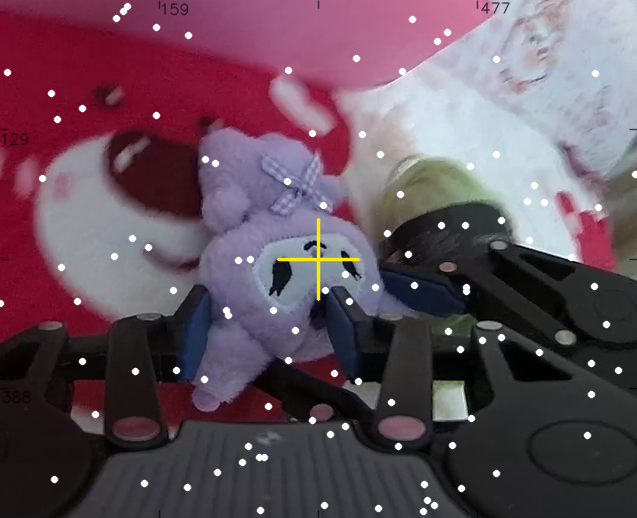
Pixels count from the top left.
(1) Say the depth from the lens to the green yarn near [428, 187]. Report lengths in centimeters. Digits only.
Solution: 22.9
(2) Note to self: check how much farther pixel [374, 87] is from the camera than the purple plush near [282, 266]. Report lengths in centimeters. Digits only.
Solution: 14.5
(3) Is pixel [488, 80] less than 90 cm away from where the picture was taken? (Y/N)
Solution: Y
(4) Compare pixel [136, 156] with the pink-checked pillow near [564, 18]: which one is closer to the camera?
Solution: pixel [136, 156]
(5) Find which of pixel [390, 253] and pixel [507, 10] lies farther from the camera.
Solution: pixel [507, 10]
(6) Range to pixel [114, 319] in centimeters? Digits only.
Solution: 15.1
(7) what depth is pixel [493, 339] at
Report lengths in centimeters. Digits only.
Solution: 9.5
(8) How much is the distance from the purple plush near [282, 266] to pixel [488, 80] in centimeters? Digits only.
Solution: 35.6
